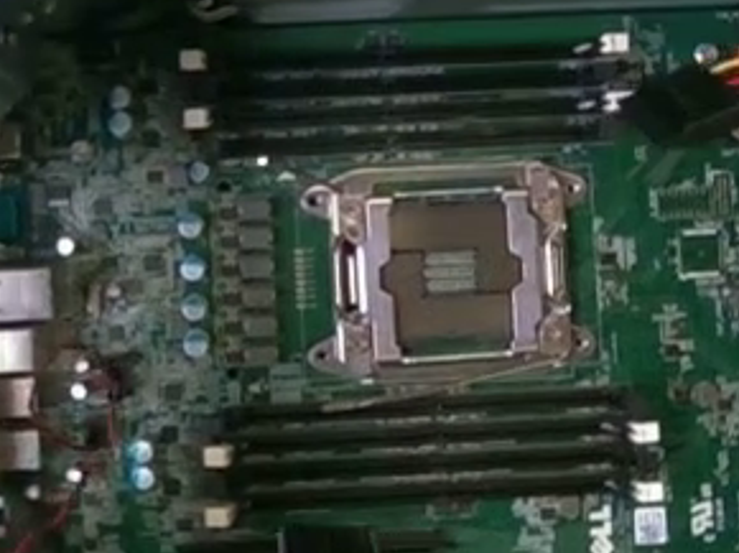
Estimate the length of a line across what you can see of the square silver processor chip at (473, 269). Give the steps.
Actual size ≈ 8.3 cm
Opposite edges: (335, 276), (564, 266)
Size in pixels = √((564 − 335)² + (276 − 266)²) = 229 px
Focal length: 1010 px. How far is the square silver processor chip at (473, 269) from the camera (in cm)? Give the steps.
Distance = focal length × actual size ÷ size in pixels = 1010 × 8.3 ÷ 229 = 36.6 cm
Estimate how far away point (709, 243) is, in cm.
36.6
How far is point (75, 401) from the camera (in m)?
0.36
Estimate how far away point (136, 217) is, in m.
0.36
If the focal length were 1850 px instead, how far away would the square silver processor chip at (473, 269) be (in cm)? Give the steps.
Distance = focal length × actual size ÷ size in pixels = 1850 × 8.3 ÷ 229 = 67.1 cm
